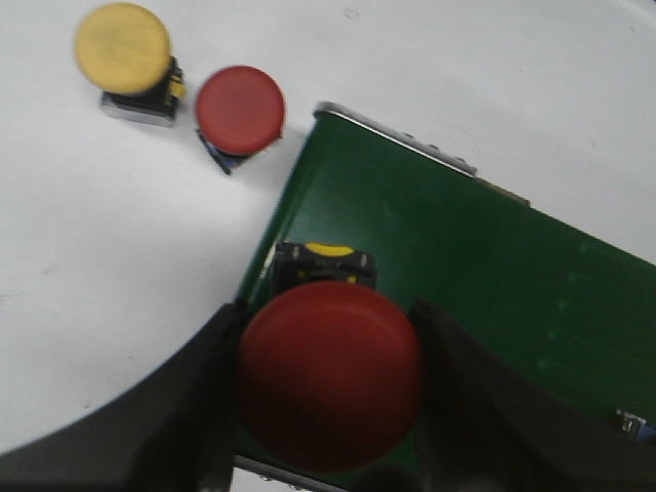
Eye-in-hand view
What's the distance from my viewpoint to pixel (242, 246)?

Approximately 11 in.

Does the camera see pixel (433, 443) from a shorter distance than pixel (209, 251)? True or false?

True.

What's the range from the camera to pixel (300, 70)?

Approximately 12 in.

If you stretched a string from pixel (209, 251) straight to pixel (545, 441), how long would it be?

Approximately 9 in.

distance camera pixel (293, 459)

Approximately 4 in.

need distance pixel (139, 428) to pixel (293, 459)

Approximately 2 in.

